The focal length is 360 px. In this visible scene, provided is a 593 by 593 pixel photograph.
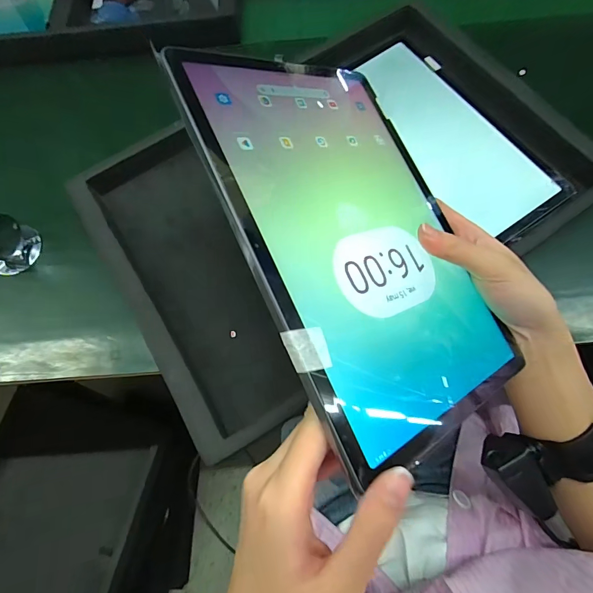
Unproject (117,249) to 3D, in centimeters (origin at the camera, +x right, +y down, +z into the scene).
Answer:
(-15.9, -4.2, 32.4)

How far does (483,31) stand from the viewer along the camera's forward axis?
54.4 centimetres

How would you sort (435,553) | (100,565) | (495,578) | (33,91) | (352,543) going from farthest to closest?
(100,565), (33,91), (435,553), (495,578), (352,543)

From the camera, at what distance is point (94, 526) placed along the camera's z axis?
58.7 cm

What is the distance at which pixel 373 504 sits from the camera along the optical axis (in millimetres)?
153

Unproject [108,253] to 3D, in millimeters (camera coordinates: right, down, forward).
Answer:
(-166, -38, 323)

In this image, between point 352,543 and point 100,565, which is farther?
point 100,565

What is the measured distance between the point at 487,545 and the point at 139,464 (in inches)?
20.75

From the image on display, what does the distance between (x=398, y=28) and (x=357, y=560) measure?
52.4 centimetres

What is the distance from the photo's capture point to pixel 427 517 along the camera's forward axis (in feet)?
1.16

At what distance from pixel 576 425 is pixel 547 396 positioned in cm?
3.1

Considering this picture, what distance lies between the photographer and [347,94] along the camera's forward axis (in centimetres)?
27.3

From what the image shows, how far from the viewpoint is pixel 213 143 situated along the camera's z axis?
0.19 meters

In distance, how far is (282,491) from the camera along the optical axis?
0.16m

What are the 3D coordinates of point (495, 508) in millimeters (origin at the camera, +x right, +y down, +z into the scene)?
(199, 212, 365)

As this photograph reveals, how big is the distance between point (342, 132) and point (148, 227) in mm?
213

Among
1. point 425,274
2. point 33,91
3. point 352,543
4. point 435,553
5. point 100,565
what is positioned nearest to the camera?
point 352,543

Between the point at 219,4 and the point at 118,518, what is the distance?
77.6 centimetres

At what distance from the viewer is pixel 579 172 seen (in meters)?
0.34

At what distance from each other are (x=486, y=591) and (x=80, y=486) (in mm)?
599

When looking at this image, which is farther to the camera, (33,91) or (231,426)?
(33,91)

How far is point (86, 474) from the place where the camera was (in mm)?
599

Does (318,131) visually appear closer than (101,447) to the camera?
Yes
